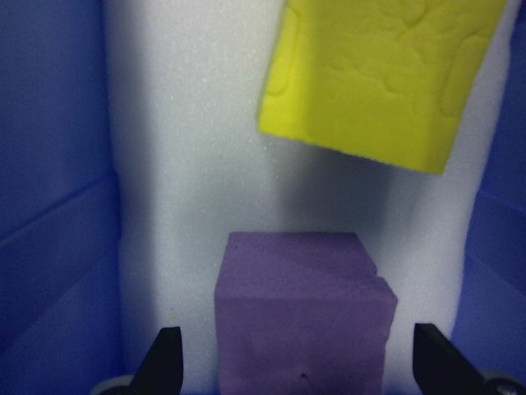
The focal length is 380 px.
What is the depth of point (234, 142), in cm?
17.5
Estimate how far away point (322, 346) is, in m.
0.134
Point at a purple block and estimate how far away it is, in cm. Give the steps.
Location: (303, 313)
Endpoints: (215, 313), (394, 313)
Size in pixels = 394 - 215 = 179 px
Physical size ≈ 6.2 cm
Distance from the camera = focal length * physical size / size in pixels = 380 * 6.2 / 179 = 13.2 cm
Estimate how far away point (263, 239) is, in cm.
17.8
